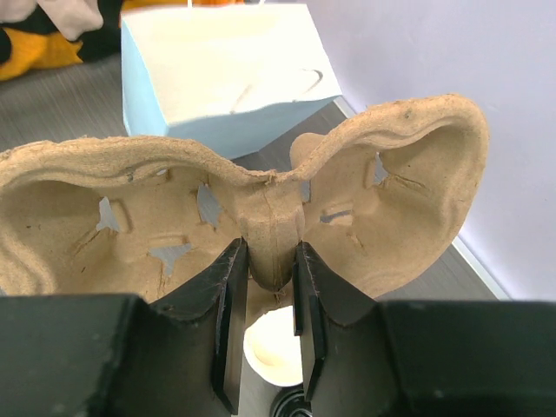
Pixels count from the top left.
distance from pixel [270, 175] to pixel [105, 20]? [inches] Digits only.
23.8

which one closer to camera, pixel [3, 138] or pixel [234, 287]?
pixel [234, 287]

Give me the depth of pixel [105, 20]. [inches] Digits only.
22.1

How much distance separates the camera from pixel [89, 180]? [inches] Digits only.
4.7

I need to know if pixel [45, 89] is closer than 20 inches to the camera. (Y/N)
N

